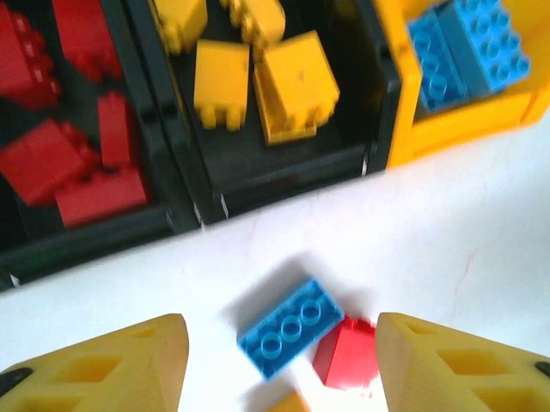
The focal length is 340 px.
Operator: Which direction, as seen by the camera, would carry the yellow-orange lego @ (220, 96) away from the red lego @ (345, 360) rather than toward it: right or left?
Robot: left
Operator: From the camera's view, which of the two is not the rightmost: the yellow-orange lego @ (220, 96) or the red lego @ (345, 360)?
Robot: the yellow-orange lego
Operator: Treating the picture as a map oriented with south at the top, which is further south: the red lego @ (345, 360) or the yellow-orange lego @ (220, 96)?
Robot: the yellow-orange lego
